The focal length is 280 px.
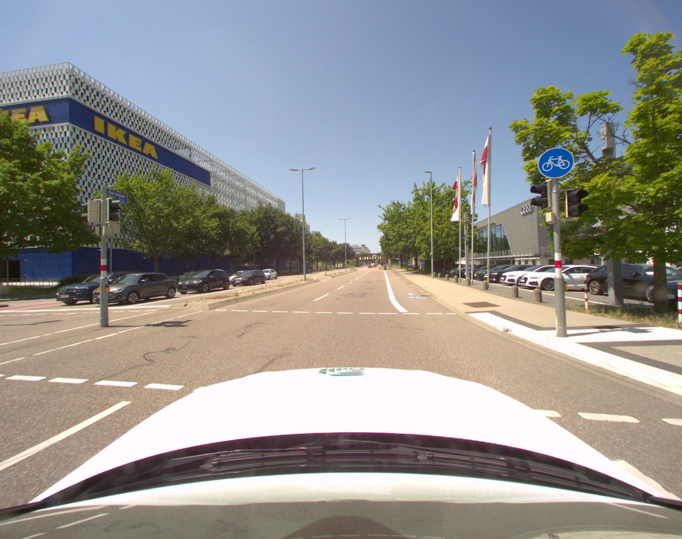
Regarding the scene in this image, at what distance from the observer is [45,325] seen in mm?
8120

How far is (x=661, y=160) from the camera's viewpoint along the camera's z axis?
21.1 ft

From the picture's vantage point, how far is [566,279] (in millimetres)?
14880

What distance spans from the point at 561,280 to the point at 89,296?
24360 millimetres

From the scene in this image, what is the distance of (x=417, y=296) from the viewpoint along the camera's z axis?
544 inches

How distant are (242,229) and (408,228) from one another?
25.1 meters

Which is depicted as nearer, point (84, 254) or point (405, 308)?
point (405, 308)

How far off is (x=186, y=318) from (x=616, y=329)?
10.4m

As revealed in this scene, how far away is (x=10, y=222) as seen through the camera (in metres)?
21.1

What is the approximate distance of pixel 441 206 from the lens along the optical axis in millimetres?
35027

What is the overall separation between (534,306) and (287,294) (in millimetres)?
10736

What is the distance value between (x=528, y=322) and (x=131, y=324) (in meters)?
10.1

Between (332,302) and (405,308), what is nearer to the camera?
(405,308)

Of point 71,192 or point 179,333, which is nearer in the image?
point 179,333

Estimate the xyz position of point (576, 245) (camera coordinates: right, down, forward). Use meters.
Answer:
(6.48, -0.67, 7.85)

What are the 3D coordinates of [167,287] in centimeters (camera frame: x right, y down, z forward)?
(-952, 97, 1542)

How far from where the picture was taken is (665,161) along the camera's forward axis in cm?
641

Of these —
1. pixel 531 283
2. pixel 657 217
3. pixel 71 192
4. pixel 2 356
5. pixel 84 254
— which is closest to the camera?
pixel 2 356

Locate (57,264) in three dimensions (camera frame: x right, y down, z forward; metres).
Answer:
(-37.96, -0.70, 37.44)

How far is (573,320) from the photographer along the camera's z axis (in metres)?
6.87

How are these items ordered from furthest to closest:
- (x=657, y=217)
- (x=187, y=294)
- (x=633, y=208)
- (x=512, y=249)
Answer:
(x=512, y=249) > (x=187, y=294) > (x=633, y=208) > (x=657, y=217)

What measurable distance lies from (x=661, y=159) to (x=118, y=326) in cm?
1397

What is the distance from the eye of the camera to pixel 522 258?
5088cm
